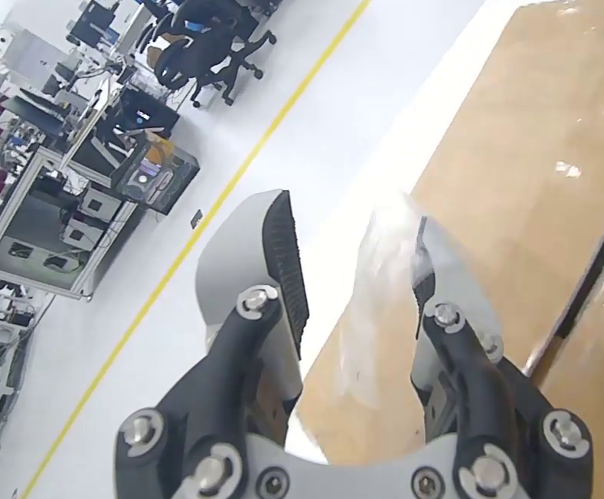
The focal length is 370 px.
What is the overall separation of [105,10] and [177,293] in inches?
150.94

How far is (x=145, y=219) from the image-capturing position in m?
3.138

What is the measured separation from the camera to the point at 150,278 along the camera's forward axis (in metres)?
2.573

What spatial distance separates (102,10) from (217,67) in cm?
236.5

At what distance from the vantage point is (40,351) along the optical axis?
12.729ft

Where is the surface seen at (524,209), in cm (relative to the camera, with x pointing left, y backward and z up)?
(-11.4, -17.1, 2.0)

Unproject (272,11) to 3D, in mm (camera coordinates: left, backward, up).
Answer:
(274, -3083, 2070)

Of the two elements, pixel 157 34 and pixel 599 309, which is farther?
pixel 157 34

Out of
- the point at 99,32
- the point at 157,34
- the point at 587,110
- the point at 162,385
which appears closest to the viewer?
the point at 587,110

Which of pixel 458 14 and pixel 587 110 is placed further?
pixel 458 14

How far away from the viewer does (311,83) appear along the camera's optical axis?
207.5 cm

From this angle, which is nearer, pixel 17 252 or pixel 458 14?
pixel 458 14

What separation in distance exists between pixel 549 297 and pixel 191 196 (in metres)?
2.691

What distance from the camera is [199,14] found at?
2.579m

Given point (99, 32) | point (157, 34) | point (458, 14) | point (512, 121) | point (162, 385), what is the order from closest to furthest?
1. point (512, 121)
2. point (458, 14)
3. point (162, 385)
4. point (157, 34)
5. point (99, 32)

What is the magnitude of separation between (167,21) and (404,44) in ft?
6.604

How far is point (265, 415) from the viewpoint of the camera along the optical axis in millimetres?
86

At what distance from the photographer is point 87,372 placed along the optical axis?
271.8 cm

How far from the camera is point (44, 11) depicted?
5281 millimetres

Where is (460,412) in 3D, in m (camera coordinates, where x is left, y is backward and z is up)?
(-0.031, -0.069, -0.032)

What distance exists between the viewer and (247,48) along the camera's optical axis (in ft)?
9.033

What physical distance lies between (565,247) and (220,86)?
332.3 cm

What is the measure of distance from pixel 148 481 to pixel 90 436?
2752 millimetres
